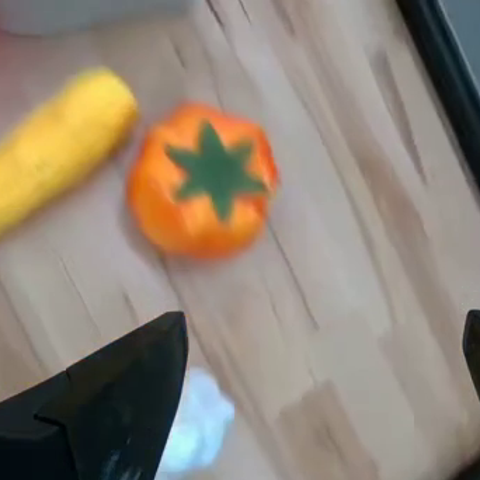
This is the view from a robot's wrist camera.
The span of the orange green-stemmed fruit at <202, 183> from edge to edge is 2.6 inches.
